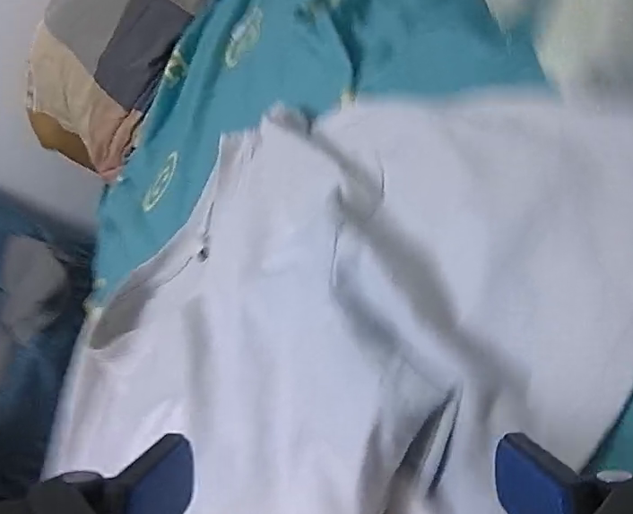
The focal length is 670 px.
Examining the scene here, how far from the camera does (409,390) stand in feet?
0.763

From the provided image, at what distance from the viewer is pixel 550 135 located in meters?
0.281

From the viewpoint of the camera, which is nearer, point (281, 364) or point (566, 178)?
point (566, 178)

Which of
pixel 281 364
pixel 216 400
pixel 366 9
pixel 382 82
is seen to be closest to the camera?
pixel 281 364

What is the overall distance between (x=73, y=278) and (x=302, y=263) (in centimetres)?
91.7

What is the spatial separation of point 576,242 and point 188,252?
382mm

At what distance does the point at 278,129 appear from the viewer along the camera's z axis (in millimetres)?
437

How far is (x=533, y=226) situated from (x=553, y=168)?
0.029 metres

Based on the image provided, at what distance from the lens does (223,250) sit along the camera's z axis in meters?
0.478

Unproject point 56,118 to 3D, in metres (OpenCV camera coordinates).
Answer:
(-0.457, -0.246, 1.095)

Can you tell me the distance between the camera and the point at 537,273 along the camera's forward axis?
0.250 meters

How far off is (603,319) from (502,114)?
126 mm

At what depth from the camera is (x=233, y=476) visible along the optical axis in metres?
0.324

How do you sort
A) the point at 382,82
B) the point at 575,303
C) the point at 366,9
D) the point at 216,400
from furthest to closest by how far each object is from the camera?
the point at 366,9 → the point at 382,82 → the point at 216,400 → the point at 575,303

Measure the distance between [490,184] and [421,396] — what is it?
107mm

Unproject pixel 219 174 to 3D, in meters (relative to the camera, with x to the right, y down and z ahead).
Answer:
(-0.079, -0.068, 0.540)

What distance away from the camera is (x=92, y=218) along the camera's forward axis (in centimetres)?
139.8

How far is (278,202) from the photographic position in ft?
1.350

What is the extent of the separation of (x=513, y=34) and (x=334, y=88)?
142 millimetres

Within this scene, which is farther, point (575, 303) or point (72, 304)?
point (72, 304)

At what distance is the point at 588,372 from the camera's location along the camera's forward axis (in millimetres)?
213

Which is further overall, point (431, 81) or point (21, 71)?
point (21, 71)

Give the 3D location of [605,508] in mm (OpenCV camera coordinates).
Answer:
(39, 34, 81)
